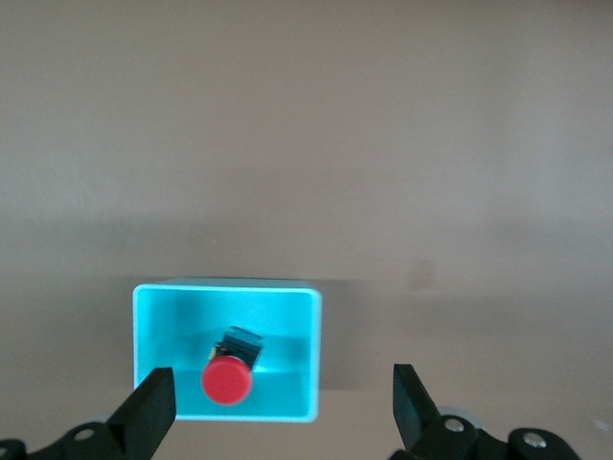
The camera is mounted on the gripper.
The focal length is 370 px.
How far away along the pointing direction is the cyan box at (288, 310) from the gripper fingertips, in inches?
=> 8 in
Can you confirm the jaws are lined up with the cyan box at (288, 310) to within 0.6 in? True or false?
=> false
